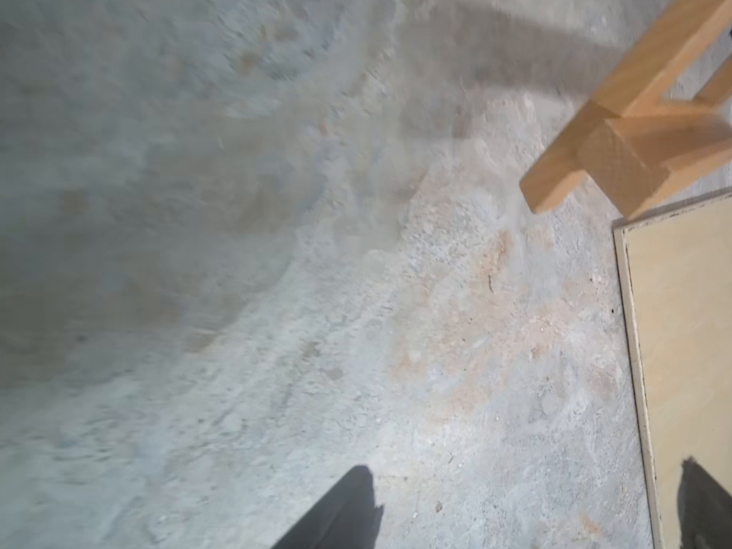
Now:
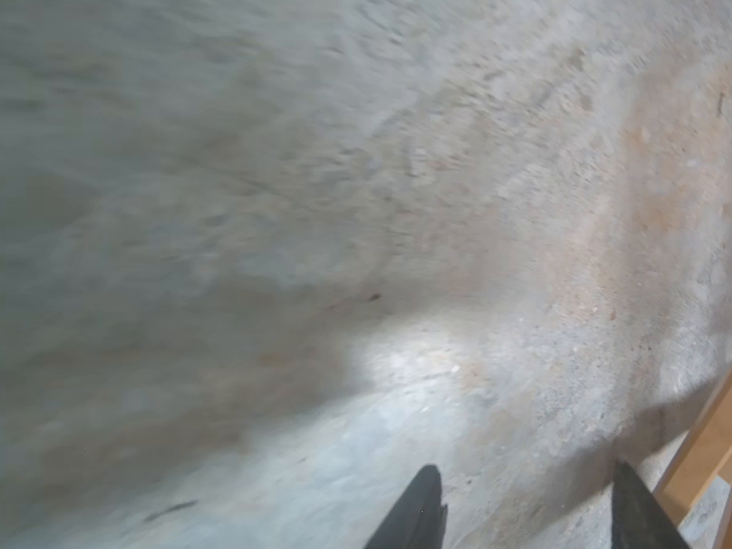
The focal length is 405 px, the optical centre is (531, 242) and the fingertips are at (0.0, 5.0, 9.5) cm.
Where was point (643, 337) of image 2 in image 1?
[483, 502]
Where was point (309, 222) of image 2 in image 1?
out of view
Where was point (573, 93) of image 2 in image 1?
[318, 376]
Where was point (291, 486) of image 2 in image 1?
out of view
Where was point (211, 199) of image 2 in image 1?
out of view
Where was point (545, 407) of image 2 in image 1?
out of view
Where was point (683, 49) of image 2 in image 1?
[430, 272]
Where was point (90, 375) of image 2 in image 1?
out of view
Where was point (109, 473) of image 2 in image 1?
out of view
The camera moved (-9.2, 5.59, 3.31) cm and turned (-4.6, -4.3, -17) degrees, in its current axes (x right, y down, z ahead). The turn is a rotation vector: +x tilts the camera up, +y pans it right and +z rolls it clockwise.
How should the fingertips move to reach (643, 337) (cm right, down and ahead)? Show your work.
In image 1: (483, 502)
Lens distortion: small
With the camera's turn undone = (483, 502) rotated by (4.6, 4.3, 17) degrees = (450, 437)
Disparity in x = 450 − 643 = -193 px
Pixels from centre = 450 − 531 = -81 px
Depth = (focal length × move right − pixels from centre × move ahead) ÷ disparity = (405 × (-9.2) − (-81) × 3.31) ÷ (-193) = (-3726 − (-268.11)) ÷ (-193) = -3457.89 ÷ (-193) = 17.9 cm
Right of the camera ≈ 4.9 cm
Down from the camera ≈ 3.9 cm
Offset = (right, down, depth) − fingertips = (4.9, 3.9, 17.9) − (0.0, 5.0, 9.5) = (4.9, -1.1, 8.4) cm
Between the fingers? no
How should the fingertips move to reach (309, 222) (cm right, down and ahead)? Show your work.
In image 1: out of view, so can't triangulate
Estimated depth ≈ 9.4 cm
Right of the camera = (x − centre x) × depth ÷ focal length = (309 − 531) × 9.4 ÷ 405 = -5.2 cm
Down from the camera = (y − centre y) × depth ÷ focal length = (222 − 242) × 9.4 ÷ 405 = -0.5 cm
Offset = (right, down, depth) − fingertips = (-5.2, -0.5, 9.4) − (0.0, 5.0, 9.5) = (-5.2, -5.5, -0.1) cm
Between the fingers? no
